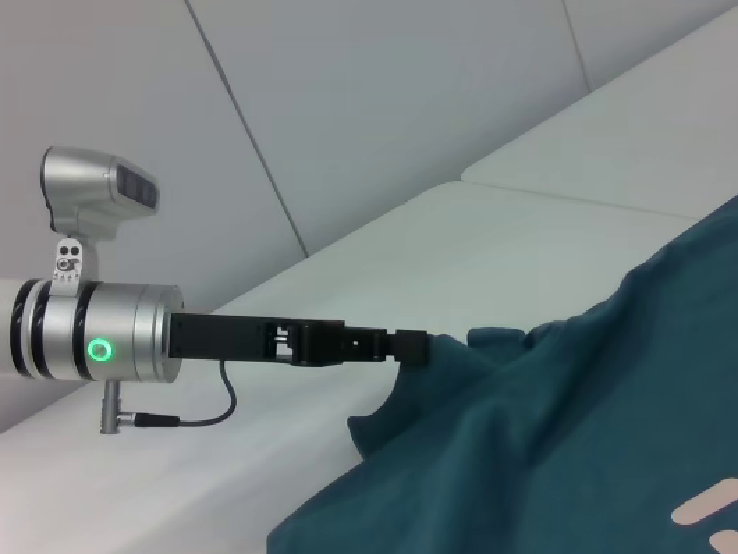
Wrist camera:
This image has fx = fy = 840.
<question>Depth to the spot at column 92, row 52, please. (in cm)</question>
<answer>Approx. 75.9 cm</answer>
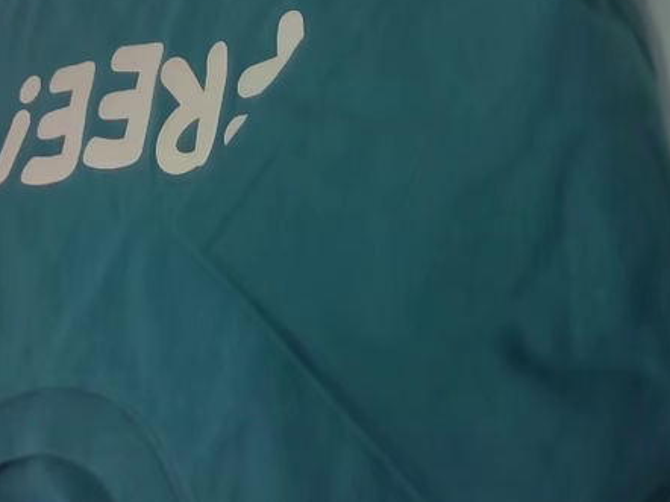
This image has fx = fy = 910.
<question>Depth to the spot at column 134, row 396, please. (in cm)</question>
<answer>Approx. 31.4 cm</answer>
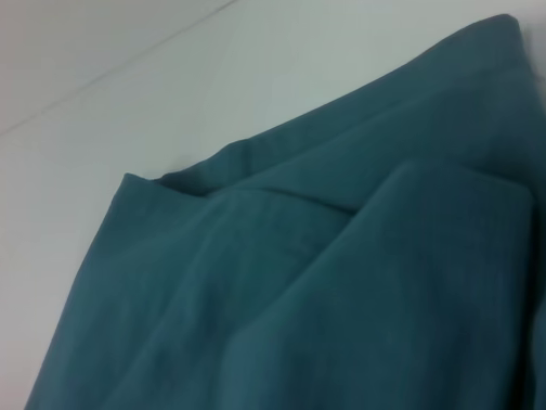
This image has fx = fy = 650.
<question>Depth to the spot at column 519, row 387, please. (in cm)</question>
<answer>Approx. 20.4 cm</answer>
